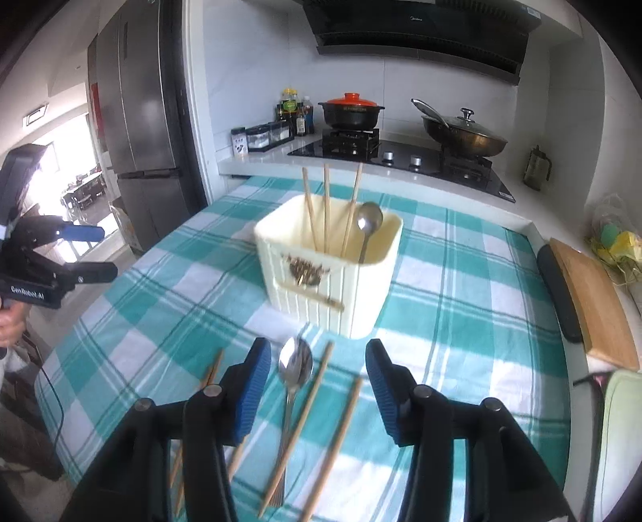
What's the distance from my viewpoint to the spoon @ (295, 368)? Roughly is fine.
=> 27 centimeters
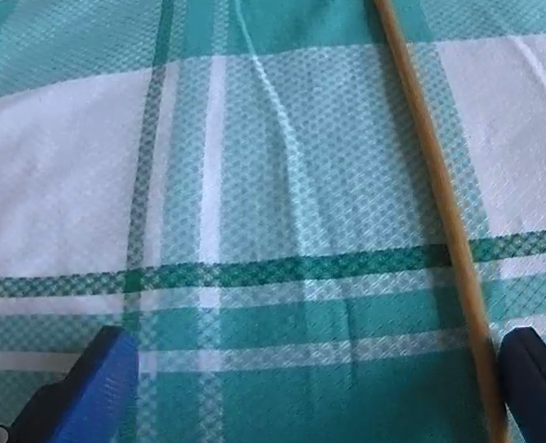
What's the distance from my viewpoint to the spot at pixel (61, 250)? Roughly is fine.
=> 14 centimeters
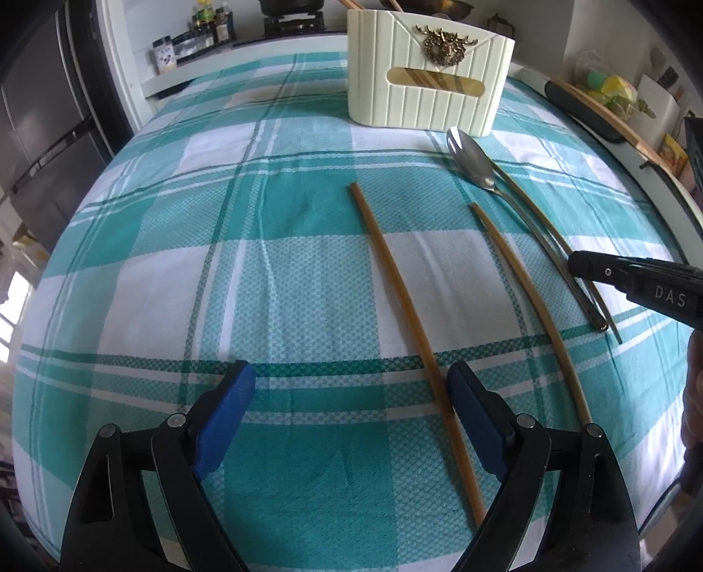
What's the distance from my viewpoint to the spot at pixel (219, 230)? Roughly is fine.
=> 16 centimeters
